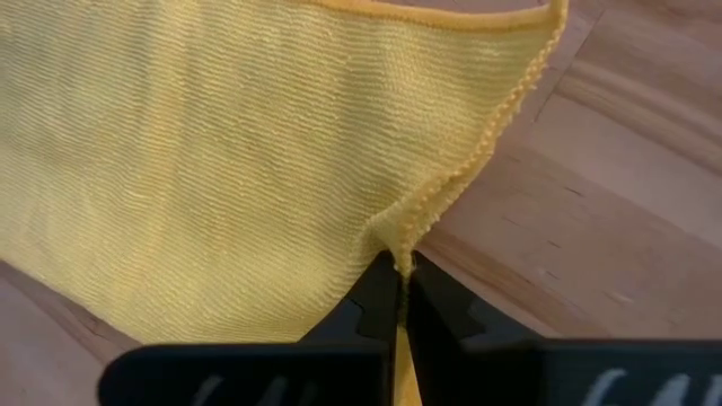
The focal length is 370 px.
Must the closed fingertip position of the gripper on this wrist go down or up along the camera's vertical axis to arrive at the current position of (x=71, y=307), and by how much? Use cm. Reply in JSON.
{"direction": "down", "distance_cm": 3.3}

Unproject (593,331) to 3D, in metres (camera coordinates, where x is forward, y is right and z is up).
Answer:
(0.108, 0.068, -0.038)

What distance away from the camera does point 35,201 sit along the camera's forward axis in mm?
179

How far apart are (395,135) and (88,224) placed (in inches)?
5.92

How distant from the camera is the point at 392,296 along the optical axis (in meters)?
0.07

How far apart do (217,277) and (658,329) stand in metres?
0.15

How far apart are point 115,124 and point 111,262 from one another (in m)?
0.06

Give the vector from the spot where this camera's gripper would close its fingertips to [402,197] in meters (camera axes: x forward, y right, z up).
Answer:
(0.009, 0.001, 0.021)

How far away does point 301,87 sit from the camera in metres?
0.13

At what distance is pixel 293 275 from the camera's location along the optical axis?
0.14 meters

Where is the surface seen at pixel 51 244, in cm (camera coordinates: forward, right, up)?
(17.6, -15.4, -1.9)

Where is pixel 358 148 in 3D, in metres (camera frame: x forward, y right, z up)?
(0.125, -0.003, 0.019)

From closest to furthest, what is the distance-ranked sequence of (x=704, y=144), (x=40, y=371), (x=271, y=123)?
(x=704, y=144) < (x=271, y=123) < (x=40, y=371)

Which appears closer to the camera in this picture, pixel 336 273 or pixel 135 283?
pixel 336 273

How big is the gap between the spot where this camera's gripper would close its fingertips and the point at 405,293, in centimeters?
2.1

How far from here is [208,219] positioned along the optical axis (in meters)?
0.15

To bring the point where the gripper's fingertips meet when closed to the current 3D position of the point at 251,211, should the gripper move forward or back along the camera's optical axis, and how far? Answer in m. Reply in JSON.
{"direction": "forward", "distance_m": 0.032}

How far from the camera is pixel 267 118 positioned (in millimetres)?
136

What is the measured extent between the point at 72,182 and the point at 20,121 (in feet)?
0.14

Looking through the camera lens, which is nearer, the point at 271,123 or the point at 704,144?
the point at 704,144

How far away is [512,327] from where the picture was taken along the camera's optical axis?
0.06m

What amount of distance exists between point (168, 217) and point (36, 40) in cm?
11.3

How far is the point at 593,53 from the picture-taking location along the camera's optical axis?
0.10 m

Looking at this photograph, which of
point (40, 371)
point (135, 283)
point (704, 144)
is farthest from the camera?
point (40, 371)

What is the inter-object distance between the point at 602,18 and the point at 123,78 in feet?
0.59

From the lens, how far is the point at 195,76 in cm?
14.6
